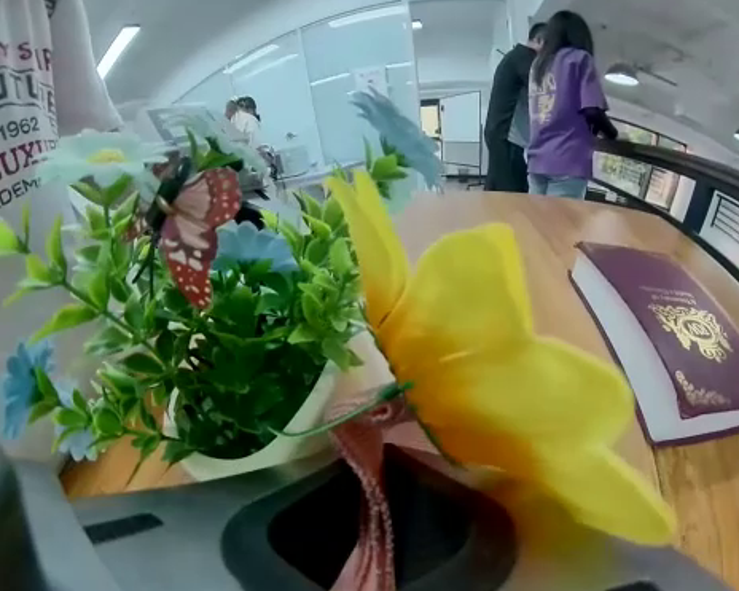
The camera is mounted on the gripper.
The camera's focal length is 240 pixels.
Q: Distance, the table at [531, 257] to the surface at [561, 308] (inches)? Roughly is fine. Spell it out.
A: five inches
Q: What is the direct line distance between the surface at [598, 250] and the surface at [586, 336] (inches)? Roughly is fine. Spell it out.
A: four inches
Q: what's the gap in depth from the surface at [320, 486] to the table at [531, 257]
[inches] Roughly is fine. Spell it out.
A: ten inches
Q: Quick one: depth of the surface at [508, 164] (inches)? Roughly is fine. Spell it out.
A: fifty-five inches
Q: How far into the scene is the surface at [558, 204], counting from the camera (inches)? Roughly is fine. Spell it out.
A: twenty inches
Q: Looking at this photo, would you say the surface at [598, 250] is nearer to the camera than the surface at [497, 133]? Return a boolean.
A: true
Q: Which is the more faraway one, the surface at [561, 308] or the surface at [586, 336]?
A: the surface at [561, 308]
